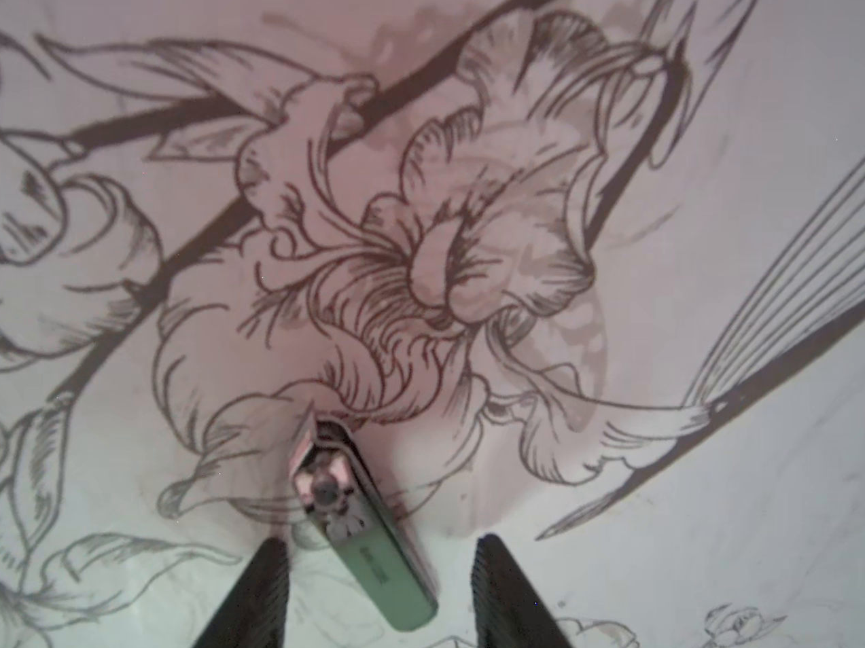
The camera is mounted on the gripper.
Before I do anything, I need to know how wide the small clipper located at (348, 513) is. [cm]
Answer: 1.3 cm.
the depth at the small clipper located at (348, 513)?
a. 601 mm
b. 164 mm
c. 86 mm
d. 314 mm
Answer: c
